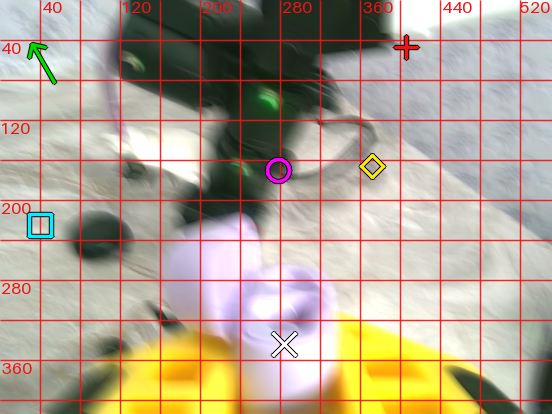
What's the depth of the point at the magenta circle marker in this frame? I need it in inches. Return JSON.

{"value_in": 10.2}

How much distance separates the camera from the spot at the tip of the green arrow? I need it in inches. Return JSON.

{"value_in": 18.9}

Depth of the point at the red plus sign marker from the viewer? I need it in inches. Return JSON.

{"value_in": 27.5}

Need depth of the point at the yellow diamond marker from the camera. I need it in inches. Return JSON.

{"value_in": 22.7}

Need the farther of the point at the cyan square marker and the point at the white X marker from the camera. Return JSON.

{"value": "point at the cyan square marker"}

